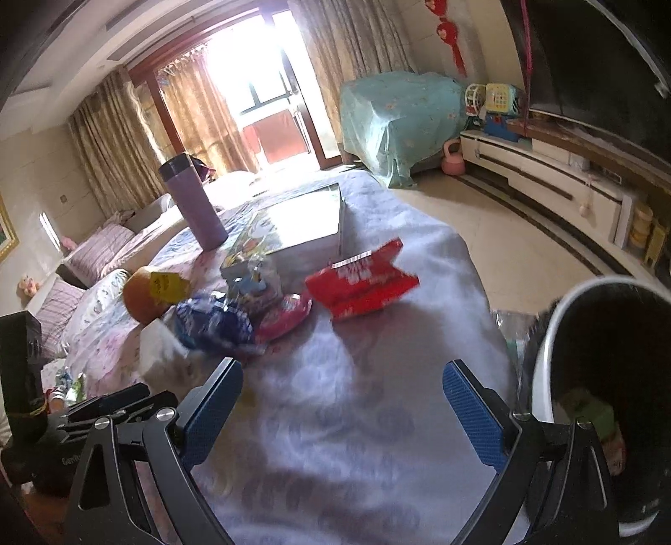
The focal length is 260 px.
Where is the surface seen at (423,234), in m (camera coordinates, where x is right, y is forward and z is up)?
(0.087, 0.255, 0.055)

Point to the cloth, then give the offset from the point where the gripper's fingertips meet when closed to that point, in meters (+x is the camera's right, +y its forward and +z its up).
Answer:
(378, 440), offset (0.020, -0.002, -0.050)

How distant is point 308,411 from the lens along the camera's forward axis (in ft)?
0.50

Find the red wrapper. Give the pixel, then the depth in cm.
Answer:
[363, 281], 18.1 cm

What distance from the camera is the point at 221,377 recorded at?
9.1 centimetres

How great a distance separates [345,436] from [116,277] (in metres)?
1.74

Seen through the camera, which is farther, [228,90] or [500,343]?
[228,90]

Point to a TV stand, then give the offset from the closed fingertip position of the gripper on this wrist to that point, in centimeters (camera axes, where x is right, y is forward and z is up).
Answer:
(545, 176), offset (88.3, 64.7, 51.3)

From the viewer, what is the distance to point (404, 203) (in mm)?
331

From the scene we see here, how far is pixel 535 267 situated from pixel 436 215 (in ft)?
1.86

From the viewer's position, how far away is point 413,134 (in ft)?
4.32

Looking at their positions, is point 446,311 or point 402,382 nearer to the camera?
point 402,382

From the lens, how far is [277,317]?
21.8cm

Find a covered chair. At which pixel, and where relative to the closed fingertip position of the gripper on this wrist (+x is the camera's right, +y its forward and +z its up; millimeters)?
(399,122), offset (347, 1147, 1009)

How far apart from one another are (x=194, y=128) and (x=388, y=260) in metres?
3.54

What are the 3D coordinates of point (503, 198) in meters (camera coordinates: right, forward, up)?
(0.861, 1.110, 0.470)

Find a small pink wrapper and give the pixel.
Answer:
(285, 317)

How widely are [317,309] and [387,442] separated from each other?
129 mm

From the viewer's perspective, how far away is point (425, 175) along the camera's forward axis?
1.57 meters

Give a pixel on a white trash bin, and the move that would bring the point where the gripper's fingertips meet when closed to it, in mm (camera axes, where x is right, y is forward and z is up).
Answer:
[541,377], offset (107, -28, -12)

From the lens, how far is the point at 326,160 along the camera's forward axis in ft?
7.44

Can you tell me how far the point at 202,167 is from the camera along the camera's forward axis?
100.52 inches
